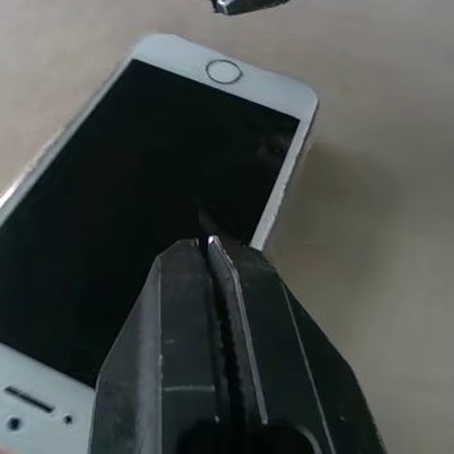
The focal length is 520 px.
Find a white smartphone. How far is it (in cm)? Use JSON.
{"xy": [213, 115], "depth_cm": 14.3}
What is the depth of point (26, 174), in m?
0.125
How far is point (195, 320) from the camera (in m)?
0.068
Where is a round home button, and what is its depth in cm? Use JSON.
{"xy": [223, 71], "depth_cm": 15.2}
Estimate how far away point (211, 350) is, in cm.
6.3
